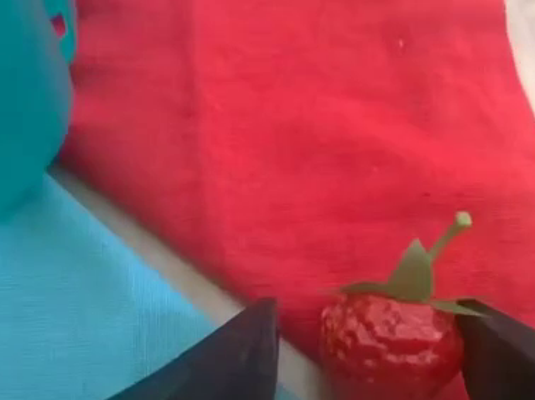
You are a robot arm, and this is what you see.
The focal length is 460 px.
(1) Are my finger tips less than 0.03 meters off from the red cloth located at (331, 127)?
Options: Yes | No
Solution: No
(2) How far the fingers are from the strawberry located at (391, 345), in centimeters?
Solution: 1.7 centimeters
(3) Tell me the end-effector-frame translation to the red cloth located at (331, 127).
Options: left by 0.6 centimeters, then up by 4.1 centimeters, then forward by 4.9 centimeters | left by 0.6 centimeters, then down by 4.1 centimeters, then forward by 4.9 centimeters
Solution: left by 0.6 centimeters, then up by 4.1 centimeters, then forward by 4.9 centimeters
